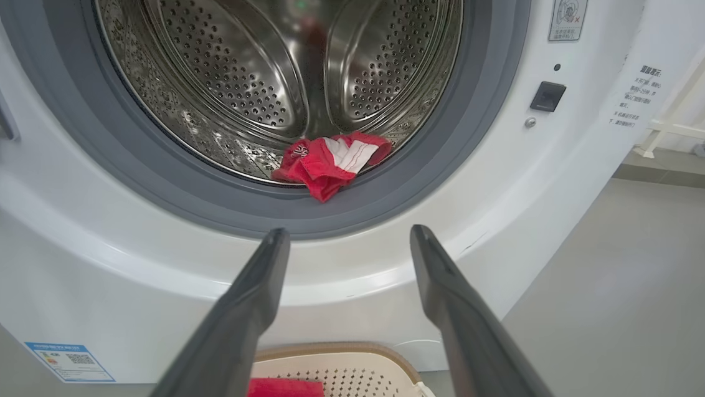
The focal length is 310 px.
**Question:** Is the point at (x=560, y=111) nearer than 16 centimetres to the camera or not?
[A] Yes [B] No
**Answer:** B

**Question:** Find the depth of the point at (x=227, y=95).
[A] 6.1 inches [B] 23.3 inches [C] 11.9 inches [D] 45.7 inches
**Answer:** B

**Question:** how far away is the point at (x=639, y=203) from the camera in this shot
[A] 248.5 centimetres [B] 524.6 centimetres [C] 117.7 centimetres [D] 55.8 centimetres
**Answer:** C

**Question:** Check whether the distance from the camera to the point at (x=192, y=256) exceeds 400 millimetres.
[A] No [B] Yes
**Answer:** A

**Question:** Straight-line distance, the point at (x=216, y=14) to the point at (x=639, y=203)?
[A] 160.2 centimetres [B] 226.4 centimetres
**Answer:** A

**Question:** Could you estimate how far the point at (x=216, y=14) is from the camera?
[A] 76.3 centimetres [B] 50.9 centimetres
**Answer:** B

